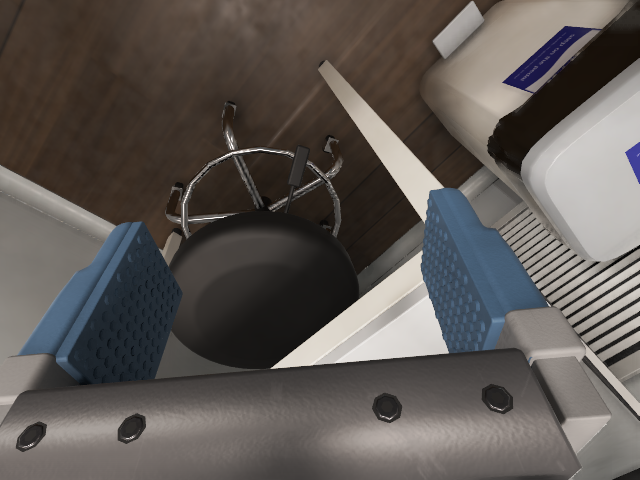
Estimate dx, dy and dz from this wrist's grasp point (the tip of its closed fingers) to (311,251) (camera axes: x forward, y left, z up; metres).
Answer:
(0.451, 0.004, -0.016)

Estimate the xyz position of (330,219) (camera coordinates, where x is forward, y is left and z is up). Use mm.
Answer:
(1198, -35, 68)

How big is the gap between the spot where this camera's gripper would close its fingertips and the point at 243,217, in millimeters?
462

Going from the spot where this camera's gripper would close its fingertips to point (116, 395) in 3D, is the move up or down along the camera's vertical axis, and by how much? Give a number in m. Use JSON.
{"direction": "down", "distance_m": 0.026}

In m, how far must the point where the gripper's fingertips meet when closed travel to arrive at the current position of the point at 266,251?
0.441

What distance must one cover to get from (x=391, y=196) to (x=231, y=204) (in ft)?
1.691

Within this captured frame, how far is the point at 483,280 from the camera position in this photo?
0.281ft

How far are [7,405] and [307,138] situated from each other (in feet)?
3.314

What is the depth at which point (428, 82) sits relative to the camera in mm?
927

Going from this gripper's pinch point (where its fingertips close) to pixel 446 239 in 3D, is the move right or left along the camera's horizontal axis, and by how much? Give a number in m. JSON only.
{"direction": "right", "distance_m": 0.046}

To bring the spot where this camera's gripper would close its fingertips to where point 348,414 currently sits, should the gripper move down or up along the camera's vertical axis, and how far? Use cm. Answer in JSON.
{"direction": "down", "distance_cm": 2.6}

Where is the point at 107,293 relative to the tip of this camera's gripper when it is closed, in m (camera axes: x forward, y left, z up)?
(-0.033, 0.048, -0.012)

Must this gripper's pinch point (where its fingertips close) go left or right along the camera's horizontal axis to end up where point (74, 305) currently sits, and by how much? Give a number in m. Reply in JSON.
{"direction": "left", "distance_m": 0.053}

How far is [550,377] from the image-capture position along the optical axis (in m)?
0.067

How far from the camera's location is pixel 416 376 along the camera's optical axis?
62 mm

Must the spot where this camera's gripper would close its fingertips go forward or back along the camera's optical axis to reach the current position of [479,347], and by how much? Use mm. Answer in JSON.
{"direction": "back", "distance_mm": 45}

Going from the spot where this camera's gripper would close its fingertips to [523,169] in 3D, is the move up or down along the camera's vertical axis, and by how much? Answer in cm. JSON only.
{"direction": "up", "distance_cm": 11.0}

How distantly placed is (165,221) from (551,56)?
1.048 m

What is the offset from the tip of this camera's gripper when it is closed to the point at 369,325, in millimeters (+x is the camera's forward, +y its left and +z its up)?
(162, -50, -67)

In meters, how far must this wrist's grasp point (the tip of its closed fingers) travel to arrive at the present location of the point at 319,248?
0.453
